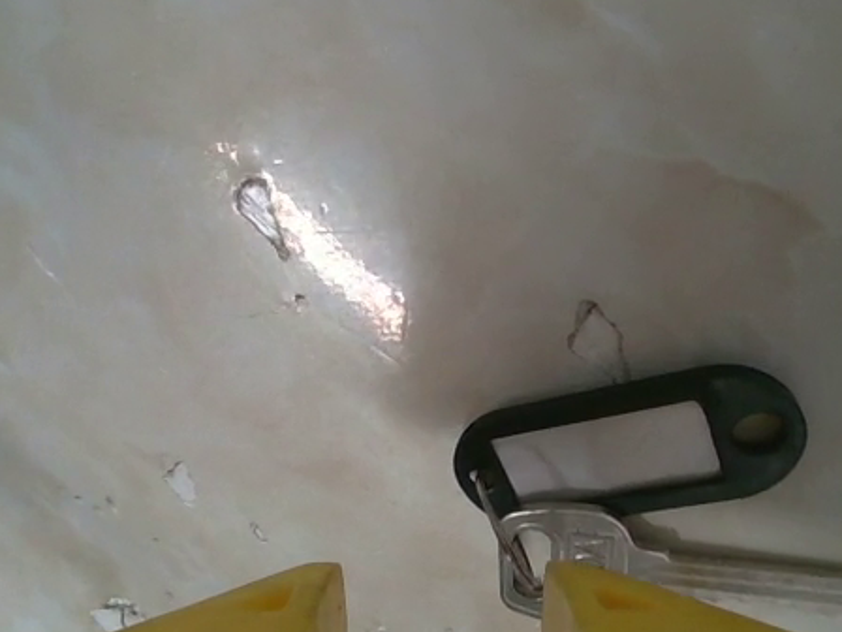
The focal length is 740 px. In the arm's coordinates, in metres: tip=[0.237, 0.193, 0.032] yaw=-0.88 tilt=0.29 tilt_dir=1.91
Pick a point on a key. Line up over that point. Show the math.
Key: at (685, 568)
Spot straight below the gripper: (481, 502)
Gap right in the image ≈ 0.031 m
Gap up in the image ≈ -0.009 m
Image right, in the arm's axes = (cos(yaw), sin(yaw)) = (cos(-0.88), sin(-0.88)) = (0.637, -0.771)
Image up, in the arm's axes = (-sin(yaw), cos(yaw)) = (0.771, 0.637)
Move = gap right × image right + gap up × image up = 0.031 × (0.637, -0.771) + (-0.009) × (0.771, 0.637) = (0.013, -0.030) m
Target = tip + move = (0.237, 0.193) + (0.013, -0.030) = (0.250, 0.163) m
Distance to move = √(0.013² + (-0.030)²) = 0.033 m
Lined up already (within 0.02 m)? 0.033 ≥ 0.02, so no
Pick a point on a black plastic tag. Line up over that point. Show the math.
Black plastic tag: at (638, 439)
Spot straight below the gripper: (481, 502)
Gap right in the image ≈ 0.022 m
Gap up in the image ≈ 0.013 m
Image right, in the arm's axes = (cos(yaw), sin(yaw)) = (cos(-0.88), sin(-0.88)) = (0.637, -0.771)
Image up, in the arm's axes = (-sin(yaw), cos(yaw)) = (0.771, 0.637)
Move = gap right × image right + gap up × image up = 0.022 × (0.637, -0.771) + 0.013 × (0.771, 0.637) = (0.024, -0.009) m
Target = tip + move = (0.237, 0.193) + (0.024, -0.009) = (0.261, 0.184) m
Distance to move = √(0.024² + (-0.009)²) = 0.026 m
Lined up already (within 0.02 m)? 0.026 ≥ 0.02, so no
